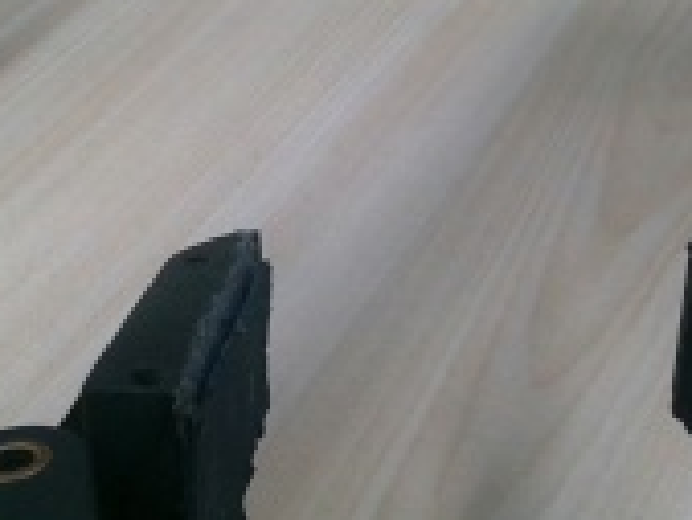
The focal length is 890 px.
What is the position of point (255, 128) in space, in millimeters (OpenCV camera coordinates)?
(-21, -31, 213)

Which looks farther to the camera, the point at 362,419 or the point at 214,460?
the point at 362,419

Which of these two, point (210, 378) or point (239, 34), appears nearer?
point (210, 378)

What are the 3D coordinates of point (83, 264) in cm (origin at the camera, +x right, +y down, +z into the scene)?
(-5.5, 0.1, 19.0)

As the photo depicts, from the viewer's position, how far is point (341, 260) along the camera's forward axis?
19.1 cm

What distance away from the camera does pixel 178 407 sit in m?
0.071

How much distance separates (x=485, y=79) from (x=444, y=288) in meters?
0.065

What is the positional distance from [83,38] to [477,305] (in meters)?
0.124

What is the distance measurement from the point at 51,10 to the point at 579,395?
16.7cm

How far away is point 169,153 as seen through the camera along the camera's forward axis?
0.682 ft

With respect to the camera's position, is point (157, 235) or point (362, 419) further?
point (157, 235)

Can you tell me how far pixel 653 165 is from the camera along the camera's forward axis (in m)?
0.207

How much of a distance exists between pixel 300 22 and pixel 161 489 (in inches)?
7.16

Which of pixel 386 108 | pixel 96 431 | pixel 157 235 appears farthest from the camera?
pixel 386 108

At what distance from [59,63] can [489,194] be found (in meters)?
0.112

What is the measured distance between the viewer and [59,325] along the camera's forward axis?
18.1 cm

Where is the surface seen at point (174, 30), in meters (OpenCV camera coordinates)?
(-0.045, -0.060, 0.233)

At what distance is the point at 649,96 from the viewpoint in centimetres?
22.2

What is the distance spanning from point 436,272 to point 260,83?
7.0 centimetres

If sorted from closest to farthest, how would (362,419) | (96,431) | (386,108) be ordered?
(96,431) < (362,419) < (386,108)

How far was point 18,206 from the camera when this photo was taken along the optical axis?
0.198 metres

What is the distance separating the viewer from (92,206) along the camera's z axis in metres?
0.198

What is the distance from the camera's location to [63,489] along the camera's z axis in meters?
0.066
